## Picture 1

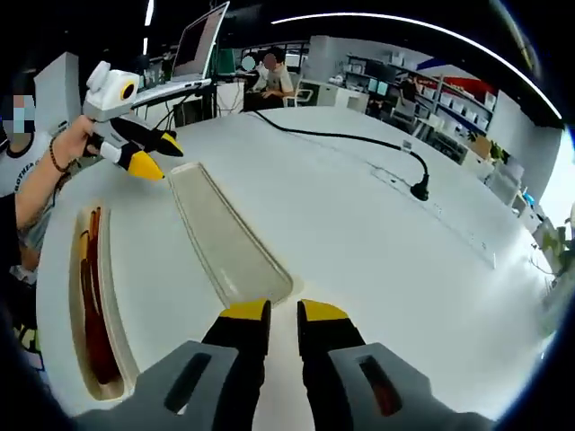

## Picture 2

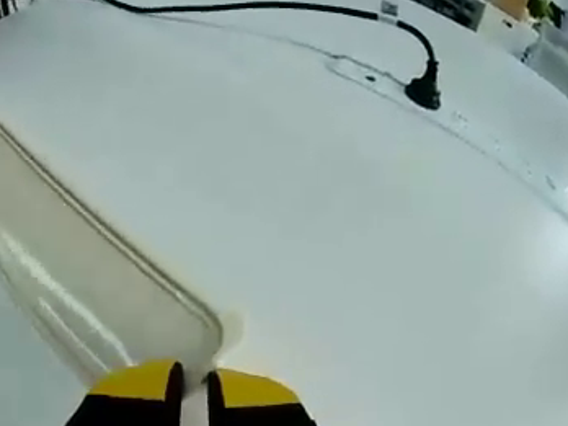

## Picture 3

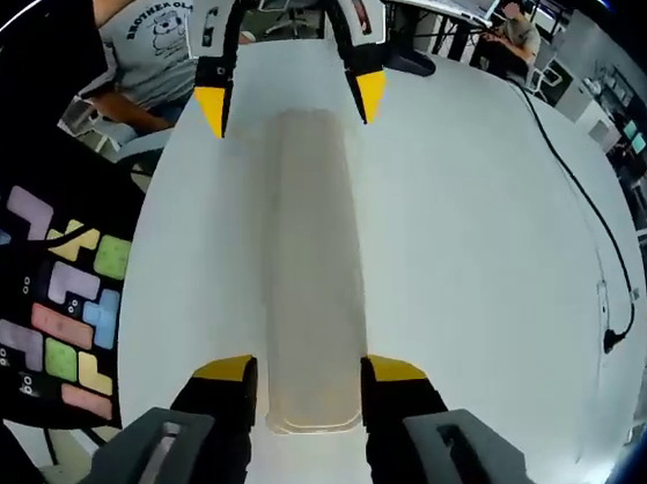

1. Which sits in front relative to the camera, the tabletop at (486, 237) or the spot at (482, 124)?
Between the tabletop at (486, 237) and the spot at (482, 124), the one that comes first in depth is the tabletop at (486, 237).
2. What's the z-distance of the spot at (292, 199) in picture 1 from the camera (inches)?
The range from the camera to the spot at (292, 199) in picture 1 is 8.9 in.
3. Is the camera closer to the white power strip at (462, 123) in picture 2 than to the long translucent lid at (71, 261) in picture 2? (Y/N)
N
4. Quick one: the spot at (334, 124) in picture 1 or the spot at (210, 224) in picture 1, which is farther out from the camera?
Of the two, the spot at (210, 224) in picture 1 and the spot at (334, 124) in picture 1, the farther is the spot at (334, 124) in picture 1.
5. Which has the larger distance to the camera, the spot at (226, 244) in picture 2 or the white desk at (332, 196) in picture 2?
Between the spot at (226, 244) in picture 2 and the white desk at (332, 196) in picture 2, the one lying at greater depth is the white desk at (332, 196) in picture 2.
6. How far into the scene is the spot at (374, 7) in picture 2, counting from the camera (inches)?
By my estimate, the spot at (374, 7) in picture 2 is 20.8 in from the camera.
